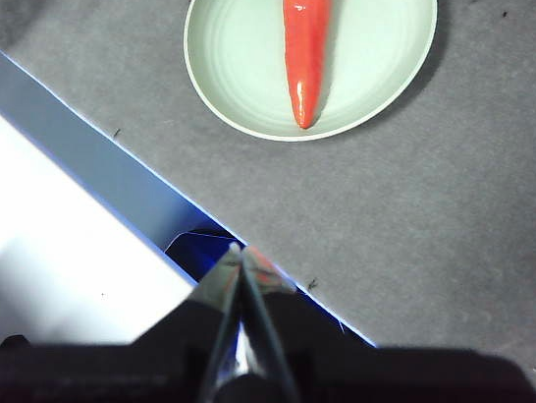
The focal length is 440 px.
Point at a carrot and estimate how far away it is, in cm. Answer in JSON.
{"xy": [305, 32], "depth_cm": 33.5}
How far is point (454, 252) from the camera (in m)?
0.305
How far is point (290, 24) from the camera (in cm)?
34.2
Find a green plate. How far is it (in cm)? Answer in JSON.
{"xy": [362, 48], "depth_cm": 35.2}
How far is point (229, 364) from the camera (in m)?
0.106
